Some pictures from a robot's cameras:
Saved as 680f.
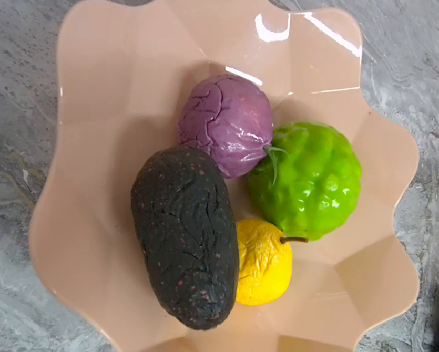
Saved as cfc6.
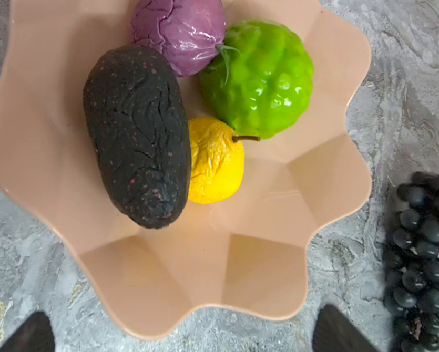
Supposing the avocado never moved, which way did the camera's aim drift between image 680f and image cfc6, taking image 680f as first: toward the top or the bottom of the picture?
The bottom.

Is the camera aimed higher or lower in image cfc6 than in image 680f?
Lower.

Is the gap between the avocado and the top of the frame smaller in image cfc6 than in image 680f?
Yes.

